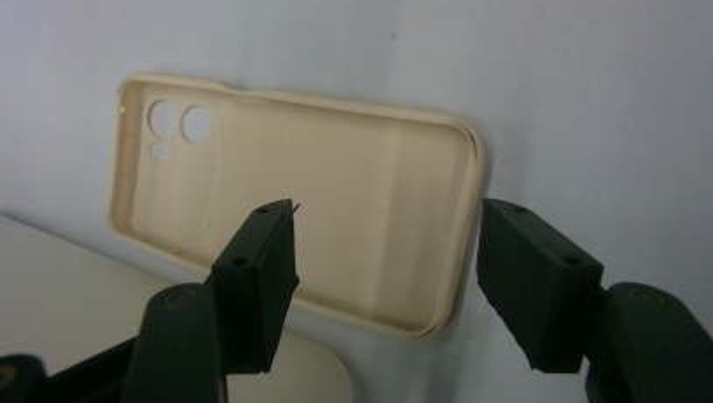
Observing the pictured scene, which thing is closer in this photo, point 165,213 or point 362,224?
point 362,224

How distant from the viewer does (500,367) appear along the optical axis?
0.14 metres

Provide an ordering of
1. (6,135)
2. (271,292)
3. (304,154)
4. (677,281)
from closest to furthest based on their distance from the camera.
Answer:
(271,292) → (677,281) → (304,154) → (6,135)

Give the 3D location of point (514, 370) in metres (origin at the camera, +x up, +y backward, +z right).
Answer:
(-0.062, -0.137, 0.057)

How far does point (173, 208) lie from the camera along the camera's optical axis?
0.19 meters

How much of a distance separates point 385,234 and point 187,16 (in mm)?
139

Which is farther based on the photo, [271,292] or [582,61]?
[582,61]

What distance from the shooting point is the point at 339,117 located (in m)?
0.15

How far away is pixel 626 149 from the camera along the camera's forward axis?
0.12 m

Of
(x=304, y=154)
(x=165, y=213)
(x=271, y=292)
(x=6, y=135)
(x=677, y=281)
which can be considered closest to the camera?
(x=271, y=292)

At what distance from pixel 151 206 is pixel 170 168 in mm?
24

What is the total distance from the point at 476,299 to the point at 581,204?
49 mm

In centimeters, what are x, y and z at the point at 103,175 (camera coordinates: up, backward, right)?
(1.4, -20.8, -13.9)

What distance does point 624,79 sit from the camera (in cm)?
11.9

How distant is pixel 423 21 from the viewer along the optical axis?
0.14m

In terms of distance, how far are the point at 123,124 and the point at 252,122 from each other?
2.98 inches

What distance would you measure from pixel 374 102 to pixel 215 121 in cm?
7.8

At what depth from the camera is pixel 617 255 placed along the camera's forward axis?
0.12 meters

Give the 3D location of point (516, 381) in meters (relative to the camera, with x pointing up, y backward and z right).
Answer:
(-0.065, -0.137, 0.058)

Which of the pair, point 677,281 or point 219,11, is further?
point 219,11

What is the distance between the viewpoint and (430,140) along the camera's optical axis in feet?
0.47

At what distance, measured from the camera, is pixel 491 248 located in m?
0.09

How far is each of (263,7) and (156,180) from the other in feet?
0.33
